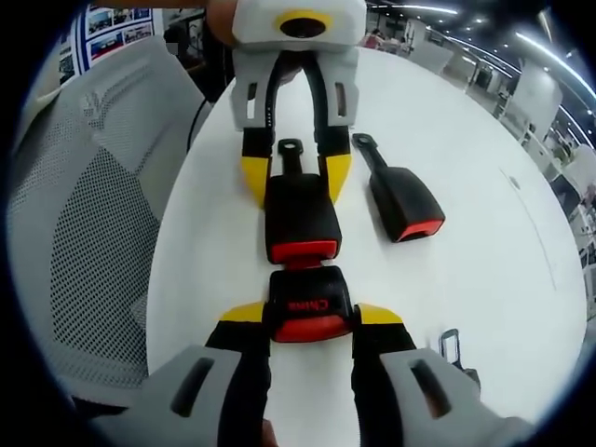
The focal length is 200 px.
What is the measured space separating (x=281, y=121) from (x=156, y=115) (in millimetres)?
220

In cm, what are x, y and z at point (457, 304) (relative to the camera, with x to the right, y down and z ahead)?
(14.4, 7.7, 13.2)

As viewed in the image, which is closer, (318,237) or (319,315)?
(319,315)

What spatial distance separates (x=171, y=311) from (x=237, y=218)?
0.101 meters

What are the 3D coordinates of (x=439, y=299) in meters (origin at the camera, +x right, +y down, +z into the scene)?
(0.120, 0.068, 0.136)

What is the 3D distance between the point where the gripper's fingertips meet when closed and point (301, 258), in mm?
39

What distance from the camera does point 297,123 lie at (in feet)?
0.872

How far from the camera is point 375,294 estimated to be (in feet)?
0.458

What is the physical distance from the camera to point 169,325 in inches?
4.43

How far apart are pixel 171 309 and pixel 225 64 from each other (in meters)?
1.193

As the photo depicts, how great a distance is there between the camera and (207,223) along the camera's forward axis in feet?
0.549

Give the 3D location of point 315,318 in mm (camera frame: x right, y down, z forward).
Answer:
(7, 55, 105)

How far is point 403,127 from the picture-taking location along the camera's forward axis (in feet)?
0.910

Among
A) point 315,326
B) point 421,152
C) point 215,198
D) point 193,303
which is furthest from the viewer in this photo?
point 421,152

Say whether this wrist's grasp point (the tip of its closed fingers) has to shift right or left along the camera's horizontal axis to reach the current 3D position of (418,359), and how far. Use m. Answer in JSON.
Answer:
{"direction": "right", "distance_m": 0.039}

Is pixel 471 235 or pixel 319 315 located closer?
pixel 319 315

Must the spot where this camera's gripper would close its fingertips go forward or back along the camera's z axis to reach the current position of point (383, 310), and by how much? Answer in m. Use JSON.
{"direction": "back", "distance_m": 0.030}

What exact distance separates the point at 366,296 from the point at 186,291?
0.141 meters

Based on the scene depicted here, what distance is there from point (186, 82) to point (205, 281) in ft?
1.123

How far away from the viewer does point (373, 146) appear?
0.223 metres

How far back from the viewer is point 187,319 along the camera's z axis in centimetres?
11.8

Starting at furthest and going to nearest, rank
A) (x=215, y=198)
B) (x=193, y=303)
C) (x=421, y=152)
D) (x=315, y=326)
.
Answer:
(x=421, y=152)
(x=215, y=198)
(x=193, y=303)
(x=315, y=326)

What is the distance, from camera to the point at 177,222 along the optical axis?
16.6cm

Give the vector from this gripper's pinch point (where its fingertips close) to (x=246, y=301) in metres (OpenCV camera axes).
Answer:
(-0.046, -0.004, 0.007)

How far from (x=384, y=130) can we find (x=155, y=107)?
37.6 cm

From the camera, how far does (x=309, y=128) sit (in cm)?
25.9

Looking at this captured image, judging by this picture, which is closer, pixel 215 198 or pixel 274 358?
pixel 274 358
